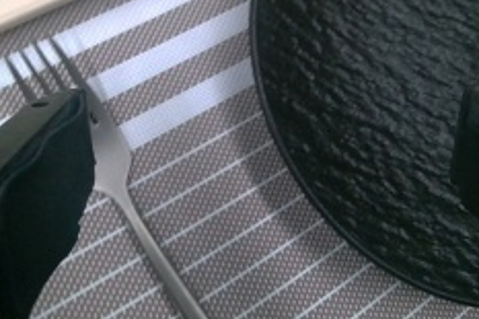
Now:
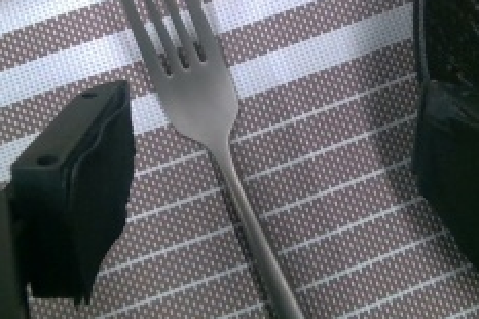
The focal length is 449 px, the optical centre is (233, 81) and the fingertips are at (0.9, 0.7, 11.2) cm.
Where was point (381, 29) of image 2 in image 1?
[237, 76]
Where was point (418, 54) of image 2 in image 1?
[259, 93]
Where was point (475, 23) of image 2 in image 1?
[301, 63]
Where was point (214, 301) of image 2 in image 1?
out of view
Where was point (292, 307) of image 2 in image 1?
[200, 316]
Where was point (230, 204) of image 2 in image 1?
[135, 239]
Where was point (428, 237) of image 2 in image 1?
[299, 234]
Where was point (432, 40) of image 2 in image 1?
[268, 80]
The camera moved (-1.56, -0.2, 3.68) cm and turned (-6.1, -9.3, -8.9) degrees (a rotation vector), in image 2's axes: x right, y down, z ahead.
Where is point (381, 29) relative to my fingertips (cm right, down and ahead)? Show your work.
Match in image 1: (237, 76)
Lens distortion: small
With the camera's turn undone = (237, 76) rotated by (6.1, 9.3, 8.9) degrees = (315, 34)
Disparity in x = 315 - 381 = -66 px
Pixels from centre = 315 - 233 = 82 px
Depth = (focal length * move right - pixels from centre * move ahead) / disparity = (449 * (-1.56) - 82 * 3.68) / (-66) = (-700.44 - 301.76) / (-66) = -1002.2 / (-66) = 15.2 cm
Right of the camera = (x - centre x) * depth / focal length = (381 - 233) * 15.2 / 449 = 5.0 cm
Down from the camera = (y - centre y) * depth / focal length = (29 - 81) * 15.2 / 449 = -1.8 cm
Offset = (right, down, depth) - fingertips = (5.0, -1.8, 15.2) - (0.9, 0.7, 11.2) = (4.1, -2.5, 4.0) cm
Between the fingers? no
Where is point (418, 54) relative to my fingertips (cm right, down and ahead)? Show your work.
Match in image 1: (259, 93)
Lens distortion: small
With the camera's turn undone = (259, 93) rotated by (6.1, 9.3, 8.9) degrees = (335, 55)
Disparity in x = 335 - 418 = -83 px
Pixels from centre = 335 - 233 = 102 px
Depth = (focal length * move right - pixels from centre * move ahead) / disparity = (449 * (-1.56) - 102 * 3.68) / (-83) = (-700.44 - 375.36) / (-83) = -1075.8 / (-83) = 13.0 cm
Right of the camera = (x - centre x) * depth / focal length = (418 - 233) * 13.0 / 449 = 5.4 cm
Down from the camera = (y - centre y) * depth / focal length = (54 - 81) * 13.0 / 449 = -0.8 cm
Offset = (right, down, depth) - fingertips = (5.4, -0.8, 13.0) - (0.9, 0.7, 11.2) = (4.5, -1.5, 1.8) cm
Between the fingers? no
